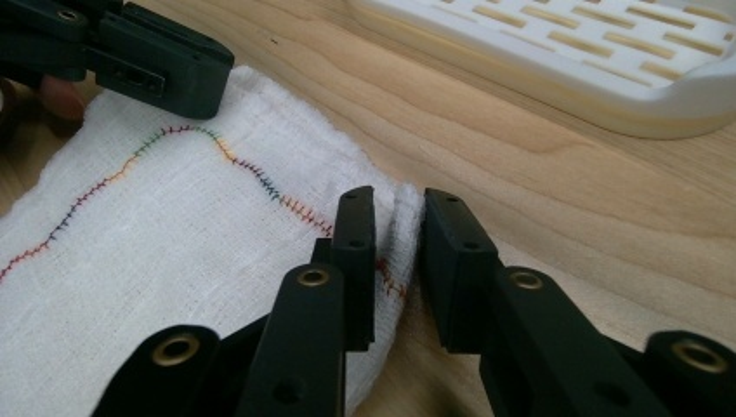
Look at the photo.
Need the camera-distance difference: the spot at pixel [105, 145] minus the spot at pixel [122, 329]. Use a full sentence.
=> The additional distance from the camera to the spot at pixel [105, 145], beyond the spot at pixel [122, 329], is 48 mm.
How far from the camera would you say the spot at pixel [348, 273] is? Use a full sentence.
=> Along the camera's viewing axis, the spot at pixel [348, 273] is 73 mm out.
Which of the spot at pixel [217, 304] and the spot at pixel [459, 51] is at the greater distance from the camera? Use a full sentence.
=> As for the spot at pixel [217, 304] and the spot at pixel [459, 51], the farther away is the spot at pixel [459, 51].
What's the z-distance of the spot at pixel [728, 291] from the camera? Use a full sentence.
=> The distance between the camera and the spot at pixel [728, 291] comes out to 96 mm.
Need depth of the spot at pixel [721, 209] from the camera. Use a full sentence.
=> From where the picture was taken, the spot at pixel [721, 209] is about 107 mm away.
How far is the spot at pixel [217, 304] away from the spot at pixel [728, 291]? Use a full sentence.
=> Going straight from the spot at pixel [217, 304] to the spot at pixel [728, 291] covers 128 mm.
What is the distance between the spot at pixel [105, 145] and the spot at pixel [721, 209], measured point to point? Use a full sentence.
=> A string stretched from the spot at pixel [105, 145] to the spot at pixel [721, 209] would measure 203 mm.
